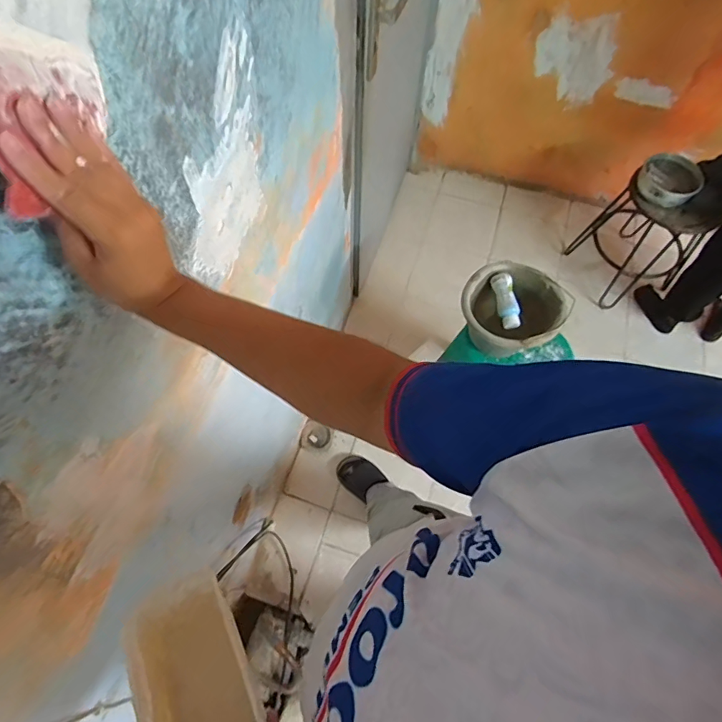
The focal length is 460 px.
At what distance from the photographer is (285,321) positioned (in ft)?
1.422

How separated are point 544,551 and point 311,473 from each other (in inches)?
53.32

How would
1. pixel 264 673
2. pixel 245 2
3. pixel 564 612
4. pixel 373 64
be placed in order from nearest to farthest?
1. pixel 564 612
2. pixel 245 2
3. pixel 373 64
4. pixel 264 673

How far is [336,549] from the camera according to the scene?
1.470 meters

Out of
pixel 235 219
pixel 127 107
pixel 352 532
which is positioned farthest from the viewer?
pixel 352 532

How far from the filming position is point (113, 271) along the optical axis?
0.362 meters

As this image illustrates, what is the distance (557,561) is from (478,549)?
0.051 meters

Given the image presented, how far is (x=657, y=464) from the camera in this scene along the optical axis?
20.9cm

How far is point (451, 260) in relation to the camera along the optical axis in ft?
6.616

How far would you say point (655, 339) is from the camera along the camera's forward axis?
5.870 ft

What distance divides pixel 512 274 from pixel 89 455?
102.2 cm

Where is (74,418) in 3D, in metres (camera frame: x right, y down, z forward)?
(-0.300, 0.060, 0.478)

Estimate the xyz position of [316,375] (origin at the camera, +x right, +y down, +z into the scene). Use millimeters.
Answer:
(-42, 14, 437)

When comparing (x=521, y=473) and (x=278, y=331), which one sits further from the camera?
(x=278, y=331)

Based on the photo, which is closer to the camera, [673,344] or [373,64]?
[373,64]

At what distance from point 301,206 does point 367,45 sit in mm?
399

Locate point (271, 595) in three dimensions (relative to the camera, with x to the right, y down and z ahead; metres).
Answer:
(-0.271, 0.708, 1.380)

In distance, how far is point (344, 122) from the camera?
107.0 cm

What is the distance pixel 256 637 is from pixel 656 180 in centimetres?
185.9

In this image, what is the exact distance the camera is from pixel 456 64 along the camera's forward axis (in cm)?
183.2

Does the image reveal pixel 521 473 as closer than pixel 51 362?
Yes

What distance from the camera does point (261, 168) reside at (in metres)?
0.723

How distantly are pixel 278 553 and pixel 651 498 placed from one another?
139.5cm
